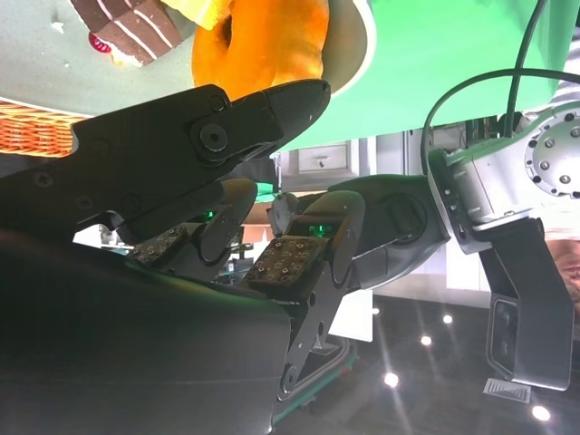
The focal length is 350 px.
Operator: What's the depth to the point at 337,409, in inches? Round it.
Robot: 142 in
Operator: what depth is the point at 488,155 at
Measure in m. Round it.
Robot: 0.17 m
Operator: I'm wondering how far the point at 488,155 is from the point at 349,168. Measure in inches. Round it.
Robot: 82 in
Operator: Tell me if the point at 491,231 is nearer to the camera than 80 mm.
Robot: no
